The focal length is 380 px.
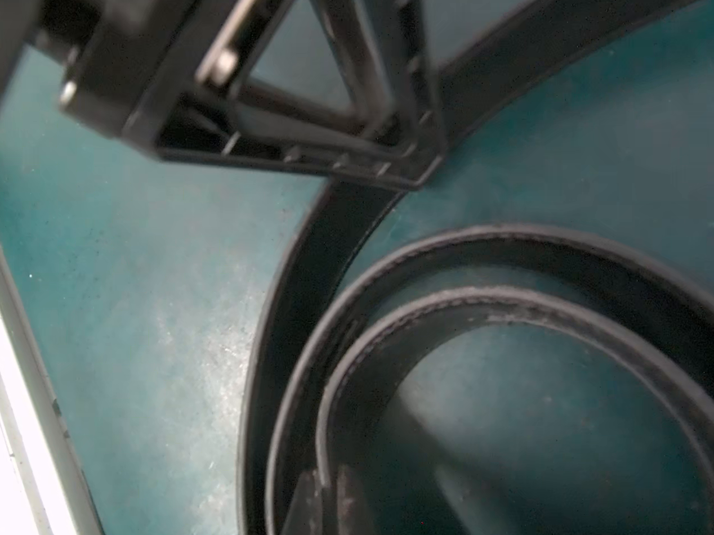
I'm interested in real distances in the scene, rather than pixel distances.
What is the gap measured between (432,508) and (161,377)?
110mm

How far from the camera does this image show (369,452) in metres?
0.121

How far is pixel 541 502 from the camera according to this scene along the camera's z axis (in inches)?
4.26

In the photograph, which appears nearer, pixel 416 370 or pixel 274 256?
pixel 416 370

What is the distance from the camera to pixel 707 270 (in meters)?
0.112

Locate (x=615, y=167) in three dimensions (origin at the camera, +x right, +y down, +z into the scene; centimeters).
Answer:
(7.6, -2.8, 12.3)

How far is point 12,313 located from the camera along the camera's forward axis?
176mm

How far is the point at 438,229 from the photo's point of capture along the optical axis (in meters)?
0.132

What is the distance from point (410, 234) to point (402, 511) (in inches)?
3.23

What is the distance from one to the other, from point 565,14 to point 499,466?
4.74 inches

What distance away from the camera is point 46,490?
0.471 feet

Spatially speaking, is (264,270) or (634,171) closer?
(634,171)

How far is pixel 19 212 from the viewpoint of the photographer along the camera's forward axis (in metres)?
0.194

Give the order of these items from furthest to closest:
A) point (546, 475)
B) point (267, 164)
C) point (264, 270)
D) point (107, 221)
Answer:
point (107, 221) > point (264, 270) > point (546, 475) > point (267, 164)

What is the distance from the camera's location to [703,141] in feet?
0.392

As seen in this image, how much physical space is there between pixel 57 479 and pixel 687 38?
265mm

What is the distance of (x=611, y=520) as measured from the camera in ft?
0.341

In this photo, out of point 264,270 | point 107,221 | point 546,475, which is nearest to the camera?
point 546,475

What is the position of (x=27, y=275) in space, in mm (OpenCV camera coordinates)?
(-174, 4, 181)

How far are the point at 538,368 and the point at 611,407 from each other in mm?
19

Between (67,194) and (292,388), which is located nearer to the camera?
(292,388)

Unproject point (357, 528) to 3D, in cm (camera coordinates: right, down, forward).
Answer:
(0.0, 4.8, 7.4)

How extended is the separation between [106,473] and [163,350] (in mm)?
52
